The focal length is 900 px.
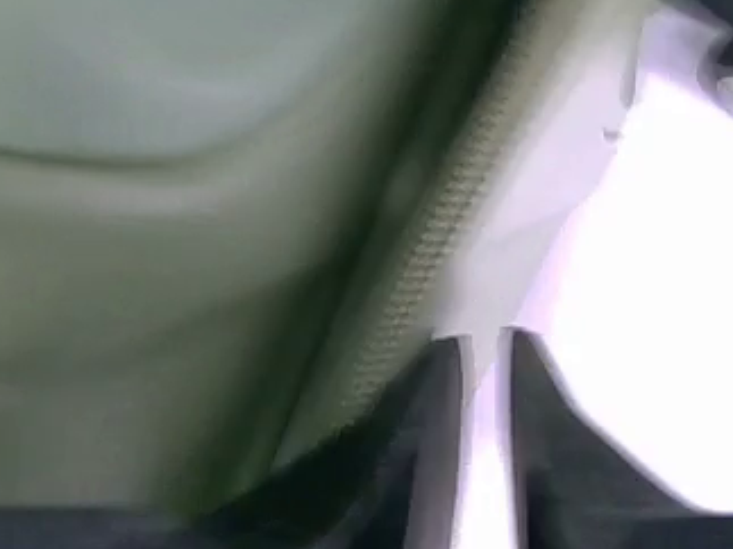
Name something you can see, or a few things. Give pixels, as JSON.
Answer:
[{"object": "zipper band", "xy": [439, 214]}]

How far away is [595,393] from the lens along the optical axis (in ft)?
0.818

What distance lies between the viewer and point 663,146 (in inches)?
9.01

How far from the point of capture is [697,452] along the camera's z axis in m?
0.240

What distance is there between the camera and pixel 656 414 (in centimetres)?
24.3

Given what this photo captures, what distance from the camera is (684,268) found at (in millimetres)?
233

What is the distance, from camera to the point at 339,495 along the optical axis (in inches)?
3.30

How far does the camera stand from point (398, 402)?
0.363 ft

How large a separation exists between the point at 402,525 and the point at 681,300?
0.168 metres

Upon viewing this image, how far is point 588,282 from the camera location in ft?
0.801

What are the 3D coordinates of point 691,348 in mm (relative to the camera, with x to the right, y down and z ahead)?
(88, 20, 236)

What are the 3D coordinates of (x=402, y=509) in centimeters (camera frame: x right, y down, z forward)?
(0.4, 2.3, 8.9)

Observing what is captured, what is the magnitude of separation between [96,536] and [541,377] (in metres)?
0.088
